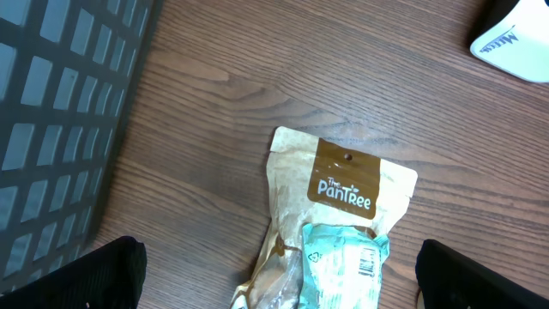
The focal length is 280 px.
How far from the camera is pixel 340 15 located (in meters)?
0.284

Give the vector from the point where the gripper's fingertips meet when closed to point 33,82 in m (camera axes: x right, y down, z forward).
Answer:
(-0.125, -0.071, 0.049)

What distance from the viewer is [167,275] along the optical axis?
296mm

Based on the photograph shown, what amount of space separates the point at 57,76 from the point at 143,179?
15.1 cm

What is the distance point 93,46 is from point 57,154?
7.5 centimetres

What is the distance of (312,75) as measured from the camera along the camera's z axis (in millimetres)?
286

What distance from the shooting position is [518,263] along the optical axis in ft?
0.957

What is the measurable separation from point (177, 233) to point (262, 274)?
101 millimetres

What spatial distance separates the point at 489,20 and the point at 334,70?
0.154m

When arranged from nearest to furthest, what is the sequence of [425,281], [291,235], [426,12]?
[425,281] → [291,235] → [426,12]

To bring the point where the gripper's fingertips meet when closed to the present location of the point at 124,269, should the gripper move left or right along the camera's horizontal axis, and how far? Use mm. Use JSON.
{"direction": "left", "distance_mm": 47}

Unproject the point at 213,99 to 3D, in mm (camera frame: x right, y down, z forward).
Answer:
(-64, -57, 288)

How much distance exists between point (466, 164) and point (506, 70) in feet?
0.331

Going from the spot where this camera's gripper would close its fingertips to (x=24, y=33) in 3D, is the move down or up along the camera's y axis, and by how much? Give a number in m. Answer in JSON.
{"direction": "up", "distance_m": 0.092}

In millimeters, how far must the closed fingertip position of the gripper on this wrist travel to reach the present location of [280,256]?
170

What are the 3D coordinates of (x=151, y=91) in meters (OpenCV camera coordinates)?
(-0.129, -0.066, 0.288)

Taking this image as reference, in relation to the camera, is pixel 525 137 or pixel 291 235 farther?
pixel 525 137

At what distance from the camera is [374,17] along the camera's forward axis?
28.4 centimetres

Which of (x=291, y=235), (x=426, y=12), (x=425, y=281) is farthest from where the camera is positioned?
(x=426, y=12)

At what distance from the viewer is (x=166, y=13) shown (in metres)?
0.286

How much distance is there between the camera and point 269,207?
0.956 ft

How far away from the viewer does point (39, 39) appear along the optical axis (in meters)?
0.140

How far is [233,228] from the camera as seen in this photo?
29.3 cm

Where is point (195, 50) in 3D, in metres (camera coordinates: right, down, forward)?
(-0.083, -0.108, 0.287)

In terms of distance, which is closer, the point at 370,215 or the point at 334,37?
the point at 370,215

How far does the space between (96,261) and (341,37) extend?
283 mm

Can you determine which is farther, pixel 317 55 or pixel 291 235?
pixel 317 55
